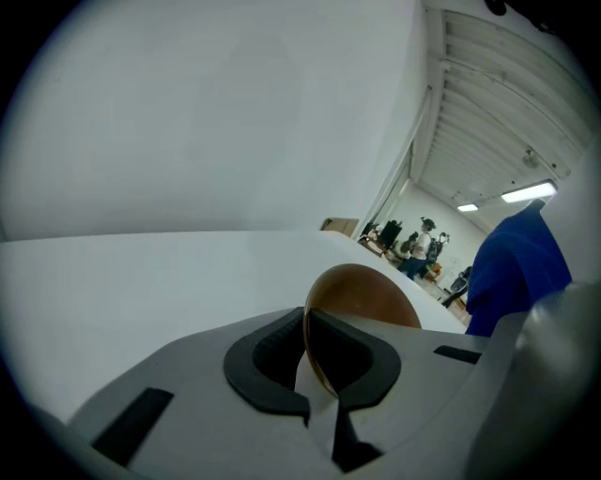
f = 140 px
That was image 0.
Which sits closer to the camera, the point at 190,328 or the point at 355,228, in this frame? The point at 190,328 is the nearer one.
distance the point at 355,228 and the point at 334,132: Just about 38.4 in.
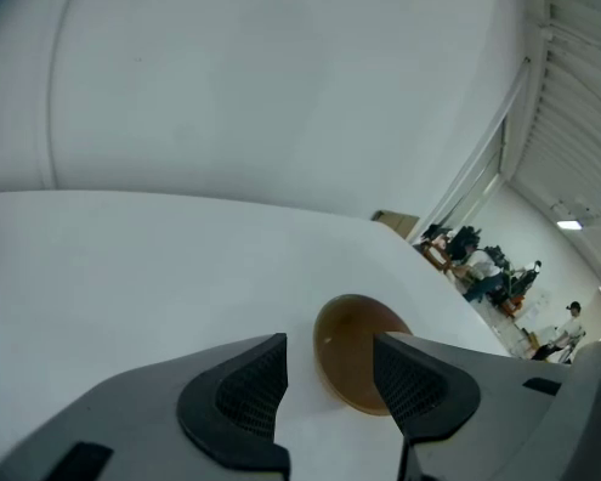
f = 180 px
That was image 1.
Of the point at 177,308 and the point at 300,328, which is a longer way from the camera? Looks like the point at 300,328.
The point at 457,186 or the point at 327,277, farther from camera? The point at 457,186 is further away.
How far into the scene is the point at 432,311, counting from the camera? Around 11.9 in.
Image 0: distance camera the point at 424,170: Roughly 122.0 in from the viewpoint.
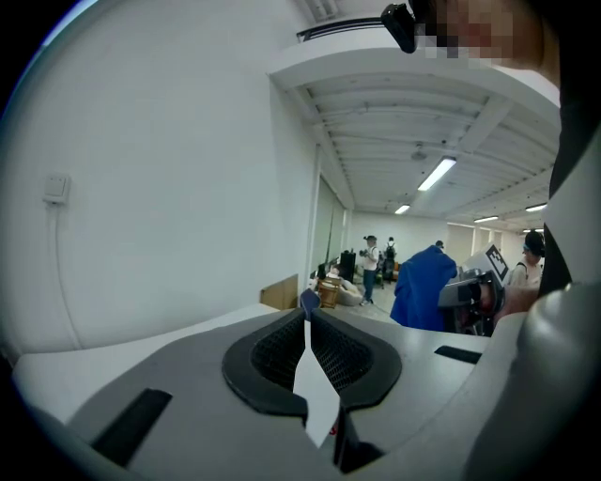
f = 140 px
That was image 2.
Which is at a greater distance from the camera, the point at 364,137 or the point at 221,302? Looks like the point at 364,137.
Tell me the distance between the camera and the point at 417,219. The camera is 173.1 in from the point at 417,219.
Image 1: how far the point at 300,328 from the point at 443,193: The distance is about 60.8 in.
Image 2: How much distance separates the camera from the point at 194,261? Somewhere near 21.8 in.
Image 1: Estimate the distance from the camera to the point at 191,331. About 6.0 in from the camera.
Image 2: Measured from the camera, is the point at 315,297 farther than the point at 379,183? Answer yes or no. No.
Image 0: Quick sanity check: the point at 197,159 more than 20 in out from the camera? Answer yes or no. No.
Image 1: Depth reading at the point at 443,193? Estimated at 45.5 in.
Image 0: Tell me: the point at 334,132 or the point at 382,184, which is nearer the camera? Going with the point at 334,132.
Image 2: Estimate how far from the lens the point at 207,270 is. Around 24.3 in.
